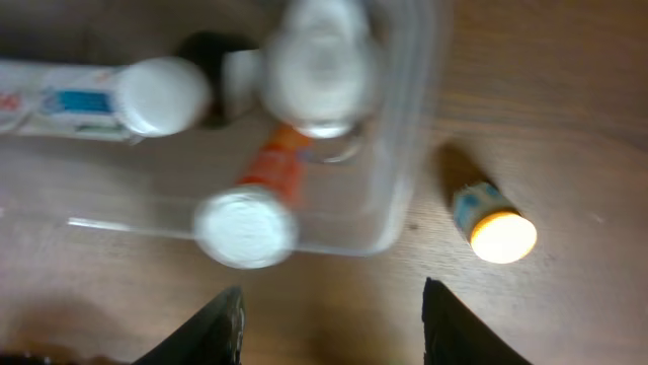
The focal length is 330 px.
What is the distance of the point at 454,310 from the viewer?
0.246 ft

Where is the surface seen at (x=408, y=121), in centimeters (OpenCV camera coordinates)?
(6.5, -4.5, 24.4)

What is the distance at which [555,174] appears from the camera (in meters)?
0.25

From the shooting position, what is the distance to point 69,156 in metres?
0.27

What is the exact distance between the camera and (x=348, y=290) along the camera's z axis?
0.31 m

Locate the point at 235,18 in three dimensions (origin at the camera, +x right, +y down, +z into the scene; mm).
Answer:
(-58, -111, 223)

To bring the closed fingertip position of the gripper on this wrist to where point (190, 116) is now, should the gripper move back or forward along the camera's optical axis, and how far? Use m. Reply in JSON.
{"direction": "forward", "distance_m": 0.045}

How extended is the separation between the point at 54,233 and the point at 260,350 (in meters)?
0.23

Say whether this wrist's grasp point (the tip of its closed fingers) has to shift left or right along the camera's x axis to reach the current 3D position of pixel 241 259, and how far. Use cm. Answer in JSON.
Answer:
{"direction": "left", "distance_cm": 3.1}

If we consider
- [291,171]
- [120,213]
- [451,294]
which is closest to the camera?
[451,294]

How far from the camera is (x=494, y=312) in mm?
312

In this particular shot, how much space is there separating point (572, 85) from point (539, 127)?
0.03m

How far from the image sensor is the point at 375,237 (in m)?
0.29

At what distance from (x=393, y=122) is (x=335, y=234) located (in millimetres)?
108

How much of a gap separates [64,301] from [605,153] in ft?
1.69

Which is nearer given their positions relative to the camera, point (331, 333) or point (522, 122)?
point (522, 122)

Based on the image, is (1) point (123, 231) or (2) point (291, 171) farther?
(1) point (123, 231)

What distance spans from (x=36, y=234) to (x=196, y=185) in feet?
0.57

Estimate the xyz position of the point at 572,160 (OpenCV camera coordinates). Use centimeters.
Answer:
(19.2, -1.6, 24.8)

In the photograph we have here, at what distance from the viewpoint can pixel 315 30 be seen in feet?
0.39

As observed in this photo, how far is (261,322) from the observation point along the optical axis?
0.34 m

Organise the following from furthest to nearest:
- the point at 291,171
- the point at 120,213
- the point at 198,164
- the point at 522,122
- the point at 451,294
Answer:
1. the point at 120,213
2. the point at 198,164
3. the point at 522,122
4. the point at 291,171
5. the point at 451,294

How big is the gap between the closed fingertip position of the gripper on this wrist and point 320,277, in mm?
220

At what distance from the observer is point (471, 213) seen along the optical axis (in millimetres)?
233

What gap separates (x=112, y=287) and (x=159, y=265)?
6.3cm

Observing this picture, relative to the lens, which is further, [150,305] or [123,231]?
[150,305]

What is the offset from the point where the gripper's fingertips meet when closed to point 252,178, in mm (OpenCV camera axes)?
(-29, -36, 45)
